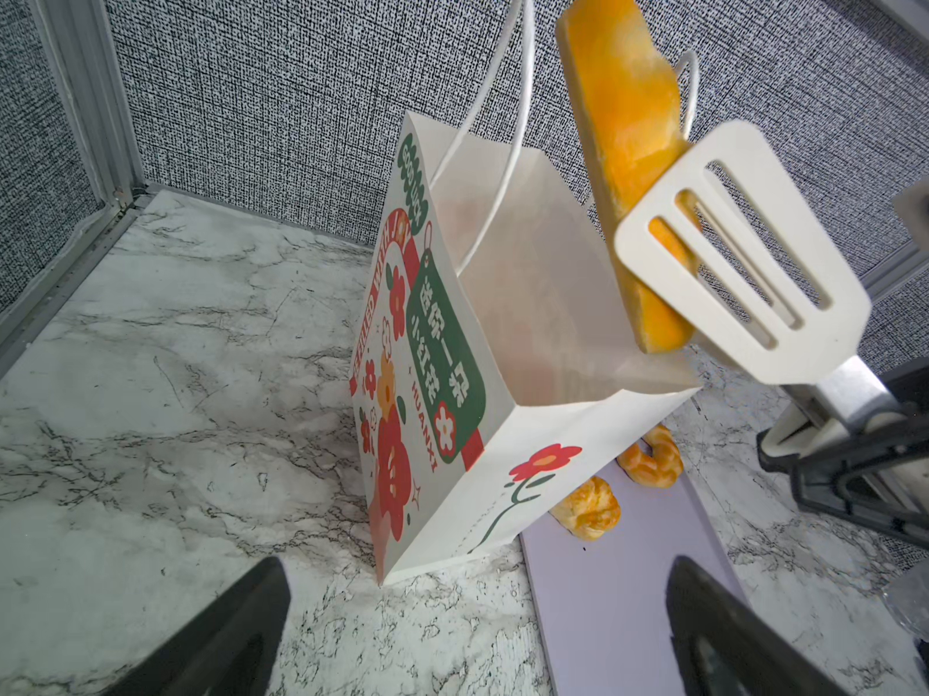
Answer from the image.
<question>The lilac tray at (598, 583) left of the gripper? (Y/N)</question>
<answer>N</answer>
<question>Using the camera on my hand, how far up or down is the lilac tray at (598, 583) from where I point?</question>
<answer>27.7 centimetres down</answer>
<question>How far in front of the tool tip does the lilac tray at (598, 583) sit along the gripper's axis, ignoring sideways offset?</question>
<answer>About 18.6 centimetres</answer>
